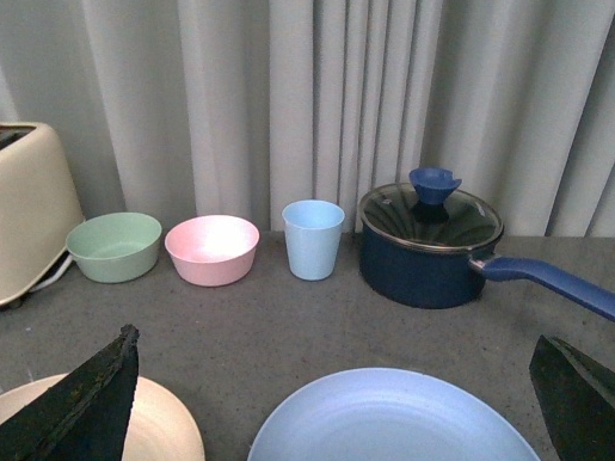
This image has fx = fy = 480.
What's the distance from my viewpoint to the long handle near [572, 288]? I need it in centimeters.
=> 44.9 cm
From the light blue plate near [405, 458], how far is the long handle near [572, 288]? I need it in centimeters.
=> 22.4 cm
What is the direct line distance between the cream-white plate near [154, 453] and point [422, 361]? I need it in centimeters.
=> 27.2 cm
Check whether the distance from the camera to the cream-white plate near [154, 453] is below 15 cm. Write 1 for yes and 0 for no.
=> 0
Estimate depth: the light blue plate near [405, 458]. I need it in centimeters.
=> 38.1 cm
